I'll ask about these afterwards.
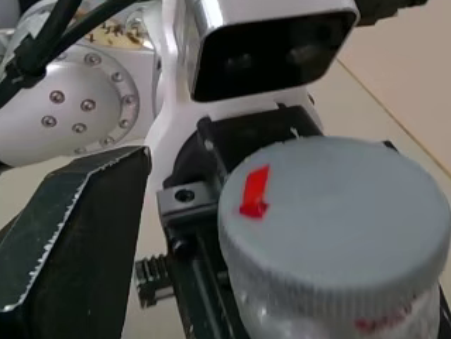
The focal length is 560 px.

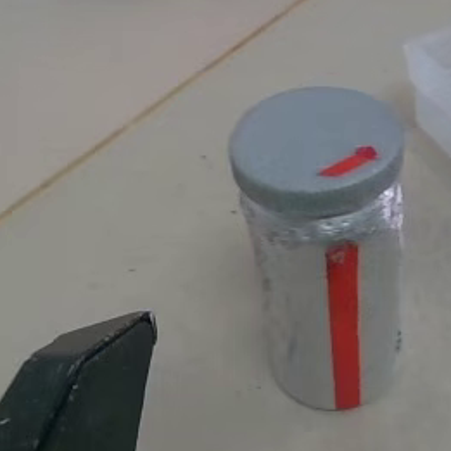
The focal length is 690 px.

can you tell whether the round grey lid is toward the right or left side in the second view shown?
right

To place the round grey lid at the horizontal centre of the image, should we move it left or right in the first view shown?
left

